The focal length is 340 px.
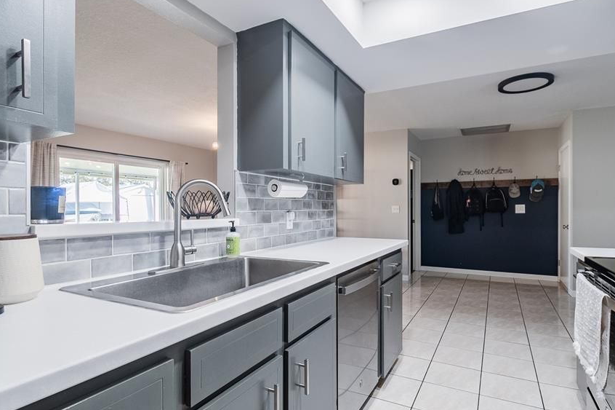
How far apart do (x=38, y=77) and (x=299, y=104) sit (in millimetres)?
1352

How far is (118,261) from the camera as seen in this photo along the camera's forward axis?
4.50ft

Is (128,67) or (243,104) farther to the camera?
(128,67)

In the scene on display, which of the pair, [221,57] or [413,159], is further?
[413,159]

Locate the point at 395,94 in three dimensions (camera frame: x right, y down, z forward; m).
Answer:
(1.01, -1.27, 3.98)

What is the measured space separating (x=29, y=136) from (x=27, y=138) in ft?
0.08

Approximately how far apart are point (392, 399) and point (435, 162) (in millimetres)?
5231

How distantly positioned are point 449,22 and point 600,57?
2014 millimetres

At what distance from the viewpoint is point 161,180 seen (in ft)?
23.1

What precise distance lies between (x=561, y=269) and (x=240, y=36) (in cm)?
581

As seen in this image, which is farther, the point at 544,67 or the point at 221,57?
the point at 544,67

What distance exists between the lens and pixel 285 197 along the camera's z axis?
7.20 ft

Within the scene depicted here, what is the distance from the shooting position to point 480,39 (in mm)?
2129

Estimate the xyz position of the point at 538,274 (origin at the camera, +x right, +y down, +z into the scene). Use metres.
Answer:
(3.87, 1.16, 5.64)

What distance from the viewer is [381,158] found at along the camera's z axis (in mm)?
5721

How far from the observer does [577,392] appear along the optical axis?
2.10 meters

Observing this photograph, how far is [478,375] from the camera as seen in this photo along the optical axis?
2364 mm

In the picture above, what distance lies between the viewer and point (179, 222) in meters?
1.51

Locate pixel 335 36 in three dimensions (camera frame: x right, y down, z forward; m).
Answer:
(0.17, -1.02, 2.11)

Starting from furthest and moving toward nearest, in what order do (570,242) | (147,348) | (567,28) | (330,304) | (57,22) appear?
(570,242) → (567,28) → (330,304) → (57,22) → (147,348)

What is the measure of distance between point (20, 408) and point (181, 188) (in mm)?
1049

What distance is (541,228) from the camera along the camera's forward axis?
570 centimetres

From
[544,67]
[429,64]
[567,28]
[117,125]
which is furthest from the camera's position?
[117,125]
